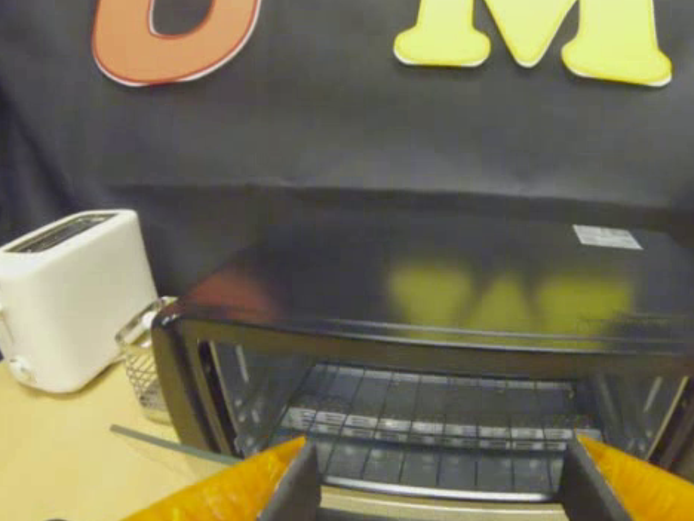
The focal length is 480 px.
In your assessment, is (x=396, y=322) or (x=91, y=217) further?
(x=91, y=217)

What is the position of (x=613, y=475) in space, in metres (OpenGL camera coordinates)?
(0.072, -0.071, -0.107)

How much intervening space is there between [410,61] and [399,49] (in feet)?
0.07

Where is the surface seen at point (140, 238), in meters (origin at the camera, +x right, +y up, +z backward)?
(-0.260, 0.032, -0.553)

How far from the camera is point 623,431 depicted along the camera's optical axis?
9.75 inches

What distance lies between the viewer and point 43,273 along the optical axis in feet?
1.30

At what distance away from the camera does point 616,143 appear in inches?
19.20

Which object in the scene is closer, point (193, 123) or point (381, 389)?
point (381, 389)

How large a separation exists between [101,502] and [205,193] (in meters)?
0.44

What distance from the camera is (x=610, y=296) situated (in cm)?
23.0

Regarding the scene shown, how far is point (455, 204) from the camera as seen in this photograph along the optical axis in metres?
0.55

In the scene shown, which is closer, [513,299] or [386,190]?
[513,299]

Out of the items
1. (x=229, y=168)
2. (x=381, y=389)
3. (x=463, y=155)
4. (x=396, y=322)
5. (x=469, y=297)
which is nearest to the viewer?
(x=396, y=322)

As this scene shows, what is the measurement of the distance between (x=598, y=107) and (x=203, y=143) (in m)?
0.49

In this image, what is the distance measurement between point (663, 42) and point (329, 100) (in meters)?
0.43

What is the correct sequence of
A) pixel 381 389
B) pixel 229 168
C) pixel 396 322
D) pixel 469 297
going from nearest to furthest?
pixel 396 322
pixel 469 297
pixel 381 389
pixel 229 168

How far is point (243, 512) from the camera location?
0.10 m

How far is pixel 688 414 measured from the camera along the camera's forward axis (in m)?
0.18

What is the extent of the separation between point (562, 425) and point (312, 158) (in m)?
0.44

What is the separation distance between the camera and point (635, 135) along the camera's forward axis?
18.85 inches

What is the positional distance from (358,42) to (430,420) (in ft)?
1.57

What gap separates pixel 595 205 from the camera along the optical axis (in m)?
0.51

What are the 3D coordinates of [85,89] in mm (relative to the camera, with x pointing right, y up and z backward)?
(-411, 286, -592)
